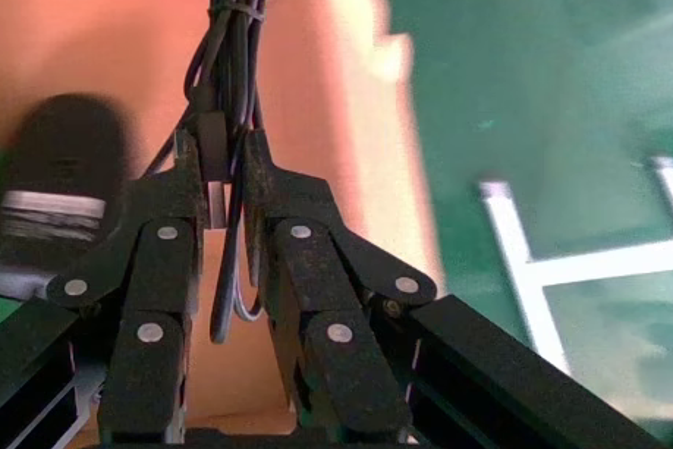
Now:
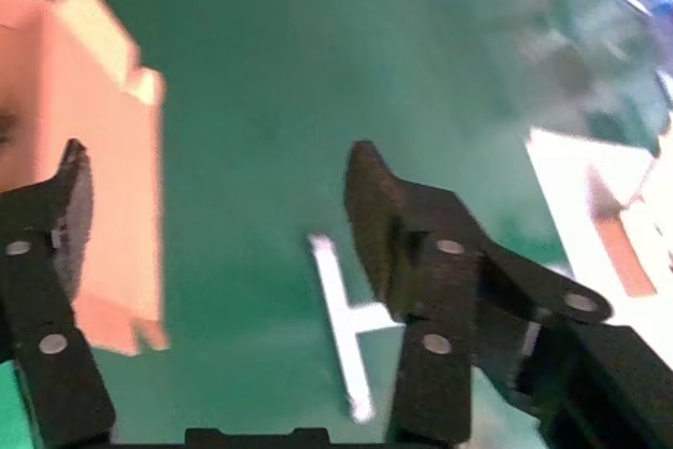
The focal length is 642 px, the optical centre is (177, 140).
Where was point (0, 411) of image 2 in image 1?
out of view
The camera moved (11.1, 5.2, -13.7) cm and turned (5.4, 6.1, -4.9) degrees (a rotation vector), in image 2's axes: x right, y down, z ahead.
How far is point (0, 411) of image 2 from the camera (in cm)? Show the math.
Same point in image 1: out of view, so can't triangulate
Depth ≈ 41.7 cm
